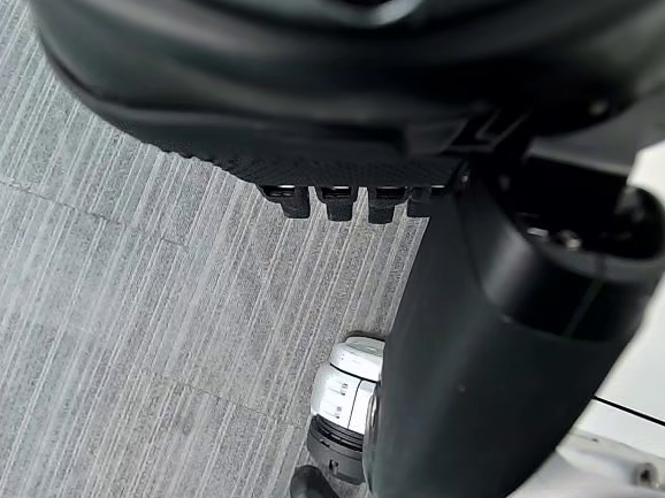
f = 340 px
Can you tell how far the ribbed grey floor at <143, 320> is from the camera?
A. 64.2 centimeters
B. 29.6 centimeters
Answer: A.
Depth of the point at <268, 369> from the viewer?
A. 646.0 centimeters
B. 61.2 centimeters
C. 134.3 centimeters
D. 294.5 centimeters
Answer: B.
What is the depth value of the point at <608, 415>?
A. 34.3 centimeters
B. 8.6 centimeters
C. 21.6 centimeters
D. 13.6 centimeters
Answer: A.
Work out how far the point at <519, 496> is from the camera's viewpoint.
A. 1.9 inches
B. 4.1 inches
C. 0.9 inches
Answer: B.
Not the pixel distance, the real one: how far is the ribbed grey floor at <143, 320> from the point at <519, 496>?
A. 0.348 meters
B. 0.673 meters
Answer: B.
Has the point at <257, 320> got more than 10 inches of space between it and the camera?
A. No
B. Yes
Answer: B.
